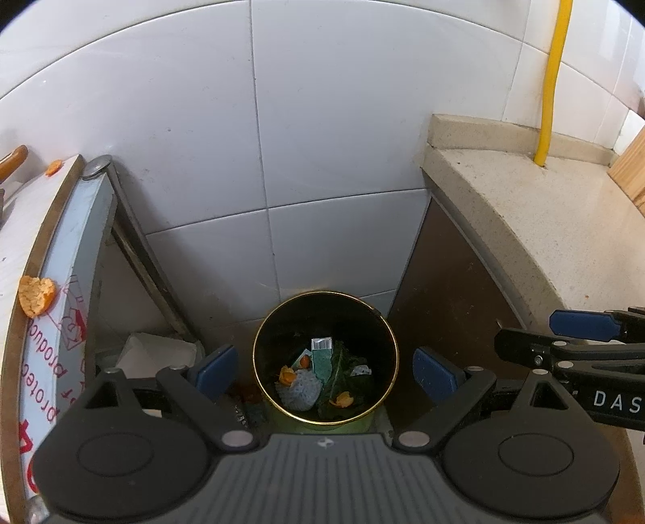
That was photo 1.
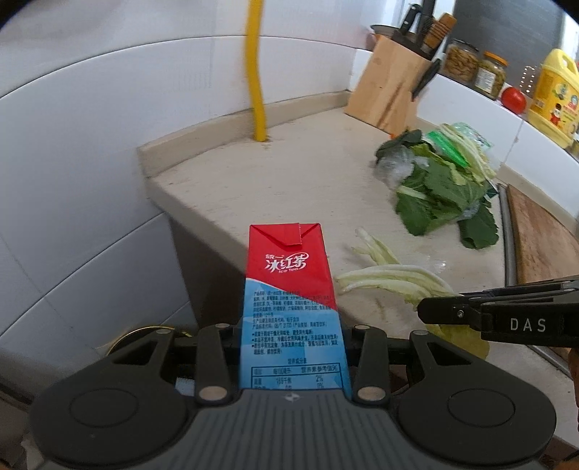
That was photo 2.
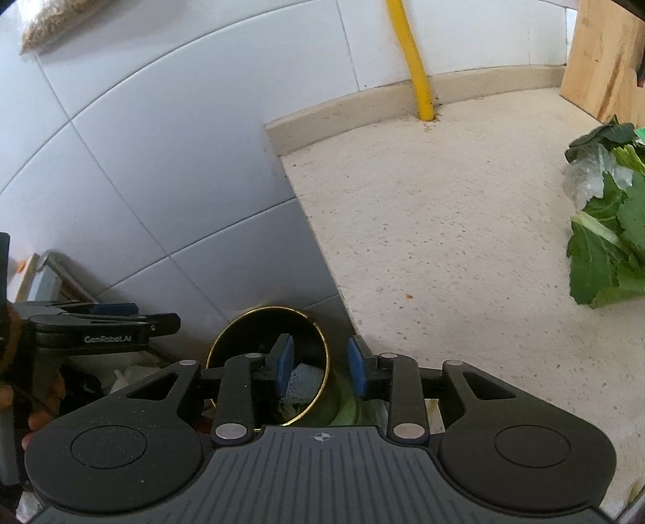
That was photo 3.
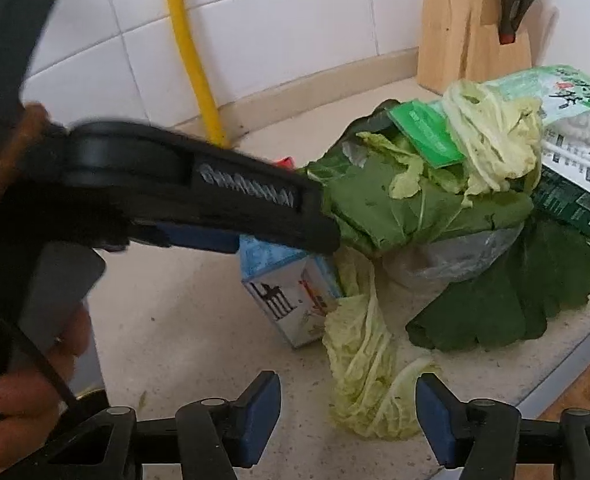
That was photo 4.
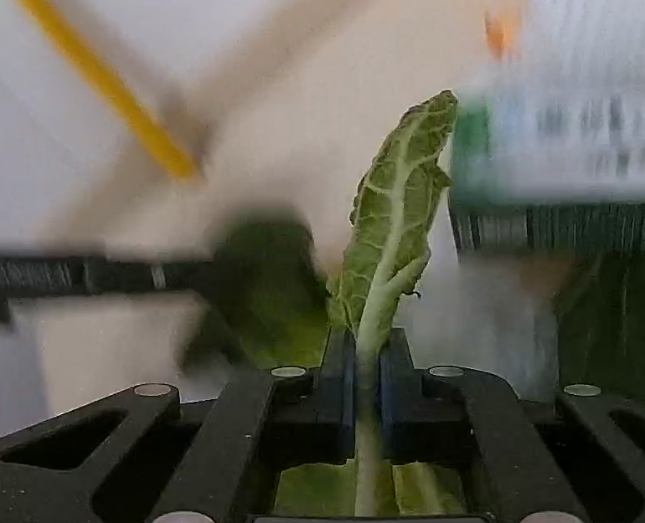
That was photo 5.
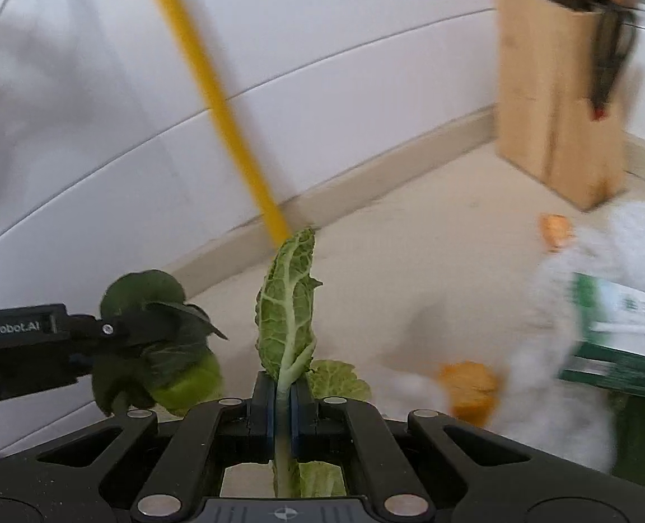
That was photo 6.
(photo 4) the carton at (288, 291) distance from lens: 8.7 inches
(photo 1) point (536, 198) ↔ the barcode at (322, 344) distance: 17.0 inches
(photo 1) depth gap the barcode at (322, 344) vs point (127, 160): 12.3 inches
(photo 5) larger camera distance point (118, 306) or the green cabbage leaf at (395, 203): Point (118, 306)
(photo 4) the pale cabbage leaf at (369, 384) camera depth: 8.0 inches
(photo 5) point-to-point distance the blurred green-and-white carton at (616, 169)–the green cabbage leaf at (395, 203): 4.3 inches
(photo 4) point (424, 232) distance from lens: 9.0 inches
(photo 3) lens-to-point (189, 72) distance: 9.5 inches
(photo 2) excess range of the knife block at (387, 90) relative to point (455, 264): 7.9 inches
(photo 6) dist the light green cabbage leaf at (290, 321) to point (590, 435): 6.5 inches
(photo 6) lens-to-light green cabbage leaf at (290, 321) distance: 5.2 inches
